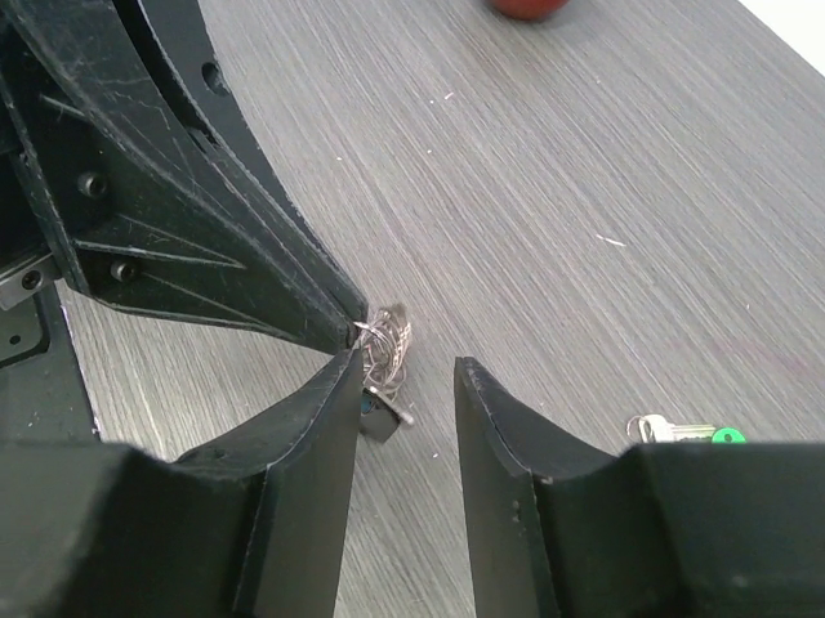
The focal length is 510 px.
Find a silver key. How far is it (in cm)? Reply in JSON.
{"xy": [654, 428], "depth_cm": 32.4}
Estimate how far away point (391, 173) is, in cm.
39.4
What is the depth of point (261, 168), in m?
0.141
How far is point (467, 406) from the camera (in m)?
0.110
